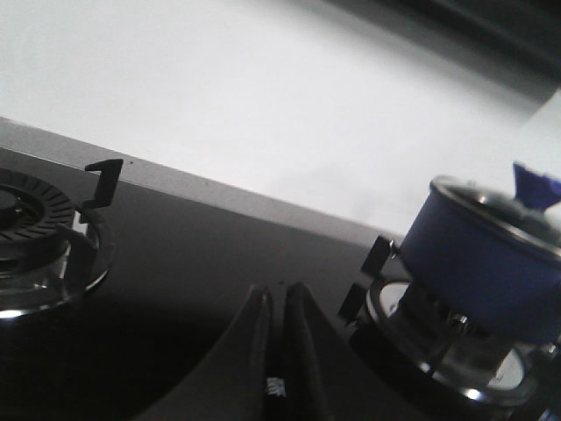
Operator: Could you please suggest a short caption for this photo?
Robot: Blue pot on a dark stovetop
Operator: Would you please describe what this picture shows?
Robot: A dark stovetop stands in front of a plain white background, with a blue pot on the right and an empty burner on the left.
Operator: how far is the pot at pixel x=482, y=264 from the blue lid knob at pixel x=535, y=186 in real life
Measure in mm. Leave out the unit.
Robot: 88
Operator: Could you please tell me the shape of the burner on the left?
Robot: Round, like a ring
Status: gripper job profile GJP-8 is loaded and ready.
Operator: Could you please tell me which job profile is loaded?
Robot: The loaded job profile is GJP-8.
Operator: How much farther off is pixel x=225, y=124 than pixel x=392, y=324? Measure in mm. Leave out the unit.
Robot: 157
